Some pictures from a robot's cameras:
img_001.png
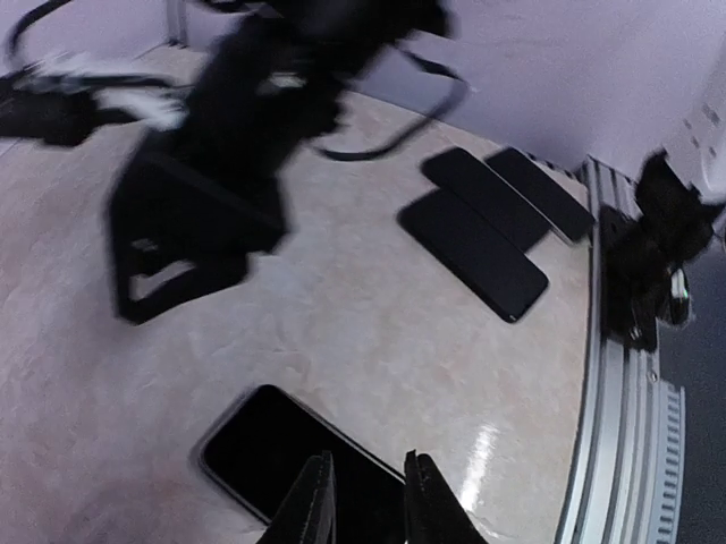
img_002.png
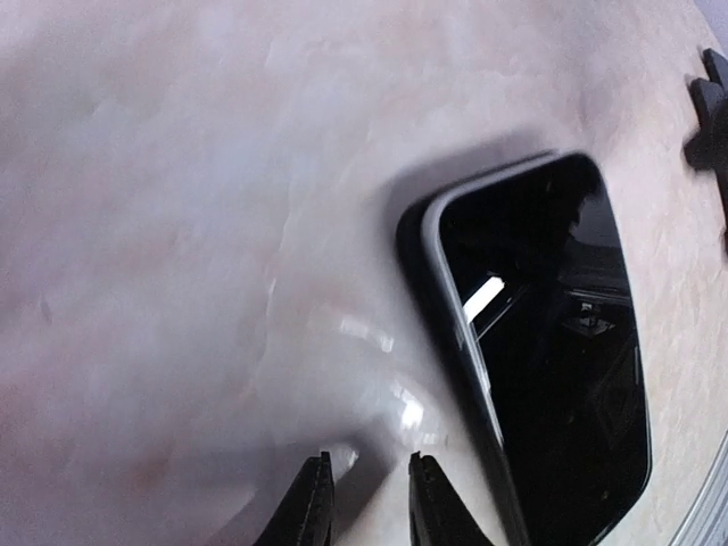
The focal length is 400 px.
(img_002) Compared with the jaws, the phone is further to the right in the image.
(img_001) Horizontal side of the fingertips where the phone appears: right
